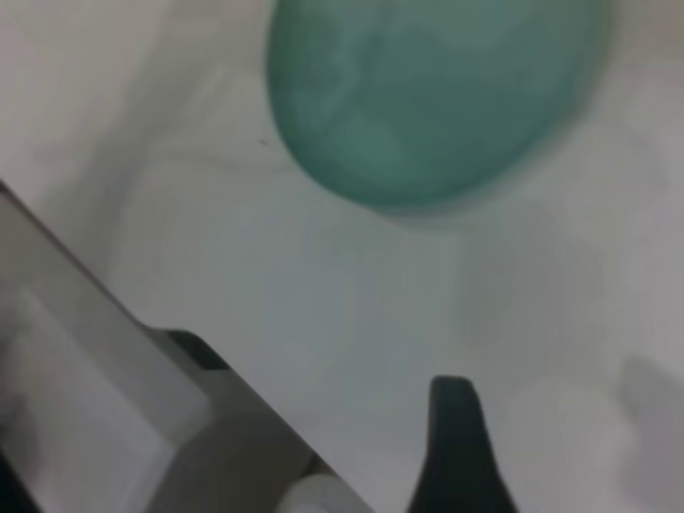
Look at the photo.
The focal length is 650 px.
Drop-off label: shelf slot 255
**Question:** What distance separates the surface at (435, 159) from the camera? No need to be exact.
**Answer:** Estimated at 36 cm.

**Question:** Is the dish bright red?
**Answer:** No, it's green.

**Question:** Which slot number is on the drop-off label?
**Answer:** The label says shelf slot 255.

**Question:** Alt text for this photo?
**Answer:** A blurry close view of a green dish on a pale surface, with a grey object in the lower left corner.

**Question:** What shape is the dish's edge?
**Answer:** Rounded, like an oval

